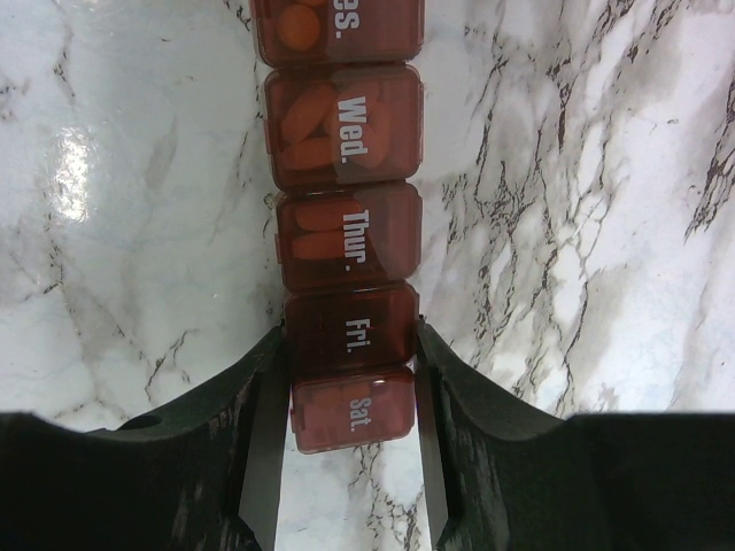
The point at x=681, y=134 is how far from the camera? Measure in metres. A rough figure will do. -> 0.16 m.
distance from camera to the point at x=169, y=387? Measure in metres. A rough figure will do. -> 0.15 m.
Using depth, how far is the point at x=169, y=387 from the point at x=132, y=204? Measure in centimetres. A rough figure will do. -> 6 cm.
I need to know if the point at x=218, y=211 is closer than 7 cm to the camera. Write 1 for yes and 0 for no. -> 0
